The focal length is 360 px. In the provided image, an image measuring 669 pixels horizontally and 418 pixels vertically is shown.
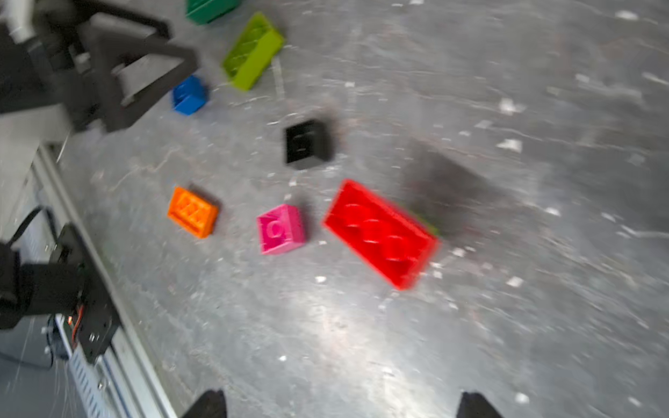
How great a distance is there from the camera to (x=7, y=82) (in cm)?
24.5

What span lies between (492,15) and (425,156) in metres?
0.101

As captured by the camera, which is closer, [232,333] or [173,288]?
[232,333]

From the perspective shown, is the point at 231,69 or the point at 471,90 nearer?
the point at 471,90

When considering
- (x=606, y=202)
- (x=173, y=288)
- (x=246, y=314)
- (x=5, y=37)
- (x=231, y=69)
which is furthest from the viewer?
(x=173, y=288)

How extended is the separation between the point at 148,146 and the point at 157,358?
0.237 metres

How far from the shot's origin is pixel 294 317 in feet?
1.005

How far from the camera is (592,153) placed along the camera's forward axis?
0.668 ft

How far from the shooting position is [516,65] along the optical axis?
23.3 centimetres

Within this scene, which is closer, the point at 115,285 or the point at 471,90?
the point at 471,90

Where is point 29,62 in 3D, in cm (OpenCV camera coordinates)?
(-20.1, -9.1, 24.6)

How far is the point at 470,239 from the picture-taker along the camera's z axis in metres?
0.236

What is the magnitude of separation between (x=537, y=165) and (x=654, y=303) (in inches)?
3.53

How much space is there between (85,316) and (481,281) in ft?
1.583

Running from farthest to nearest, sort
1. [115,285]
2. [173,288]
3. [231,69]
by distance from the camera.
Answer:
[115,285] → [173,288] → [231,69]

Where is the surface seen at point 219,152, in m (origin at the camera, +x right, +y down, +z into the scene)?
(-0.121, -0.056, 0.388)

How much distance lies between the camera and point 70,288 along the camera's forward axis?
1.531 feet

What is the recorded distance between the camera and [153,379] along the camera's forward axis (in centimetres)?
39.7

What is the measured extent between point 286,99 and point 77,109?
0.531ft

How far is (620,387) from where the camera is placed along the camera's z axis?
185 millimetres

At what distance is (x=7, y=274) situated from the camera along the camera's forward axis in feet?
1.358

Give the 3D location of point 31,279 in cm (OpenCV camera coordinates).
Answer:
(-35.5, 7.7, 44.1)

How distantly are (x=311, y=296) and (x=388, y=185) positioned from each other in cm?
10.6
